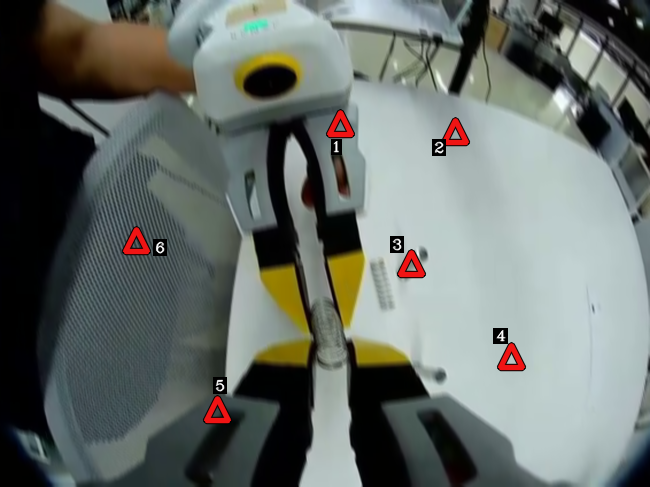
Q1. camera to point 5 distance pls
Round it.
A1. It's about 5 centimetres away.

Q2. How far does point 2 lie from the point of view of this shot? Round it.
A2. 36 centimetres or so.

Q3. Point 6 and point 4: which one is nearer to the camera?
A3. Looks like point 6.

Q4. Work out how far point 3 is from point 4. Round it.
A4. About 19 centimetres, straight-line.

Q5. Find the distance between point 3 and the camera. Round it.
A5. That's 22 centimetres.

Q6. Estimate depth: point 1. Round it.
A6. Approximately 12 centimetres.

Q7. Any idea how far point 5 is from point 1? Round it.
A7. My estimate is 14 centimetres.

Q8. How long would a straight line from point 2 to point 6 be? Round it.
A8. Approximately 49 centimetres.

